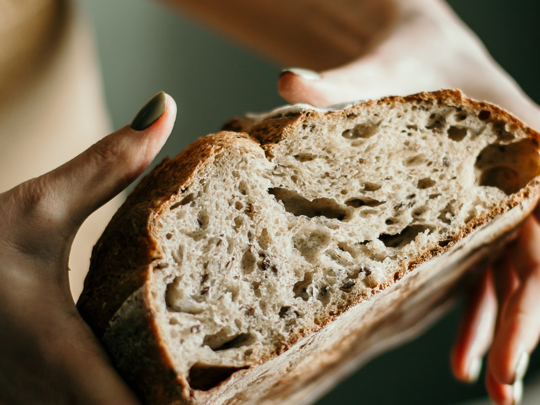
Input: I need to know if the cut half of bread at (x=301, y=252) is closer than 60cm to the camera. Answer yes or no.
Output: Yes
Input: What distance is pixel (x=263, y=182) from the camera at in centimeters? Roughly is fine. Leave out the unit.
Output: 29
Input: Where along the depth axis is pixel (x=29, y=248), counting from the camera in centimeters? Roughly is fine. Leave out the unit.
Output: 28
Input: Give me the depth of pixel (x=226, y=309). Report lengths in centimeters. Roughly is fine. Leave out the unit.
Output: 28
